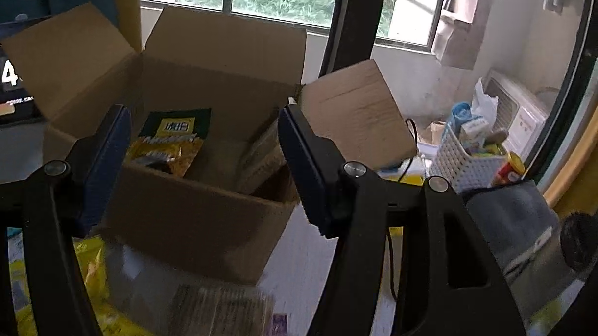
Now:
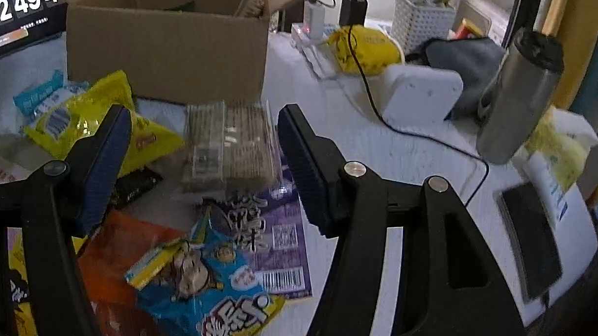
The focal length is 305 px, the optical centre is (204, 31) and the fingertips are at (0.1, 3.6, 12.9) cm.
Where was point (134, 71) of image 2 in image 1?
[120, 224]
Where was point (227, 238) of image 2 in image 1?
out of view
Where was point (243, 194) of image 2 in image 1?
out of view
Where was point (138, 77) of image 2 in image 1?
[124, 229]
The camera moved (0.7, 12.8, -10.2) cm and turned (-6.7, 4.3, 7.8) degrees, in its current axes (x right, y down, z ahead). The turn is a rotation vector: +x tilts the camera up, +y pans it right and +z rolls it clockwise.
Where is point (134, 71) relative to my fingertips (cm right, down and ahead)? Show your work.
In image 1: (120, 224)
Lens distortion: too large to triangulate
Depth ~ 37.9 cm
Right of the camera ~ -8.8 cm
Down from the camera ~ 5.1 cm
From the fingertips = (right, down, depth) - fingertips = (-8.8, 5.1, 37.9) - (0.1, 3.6, 12.9) = (-8.9, 1.5, 25.0) cm
If I closed now, would that point be between the fingertips? no
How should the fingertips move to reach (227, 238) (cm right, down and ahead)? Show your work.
In image 1: out of view, so can't triangulate
Depth ~ 19.3 cm
Right of the camera ~ 1.8 cm
Down from the camera ~ 15.8 cm
From the fingertips = (right, down, depth) - fingertips = (1.8, 15.8, 19.3) - (0.1, 3.6, 12.9) = (1.7, 12.2, 6.4) cm
If I closed now, would that point be between the fingertips? no
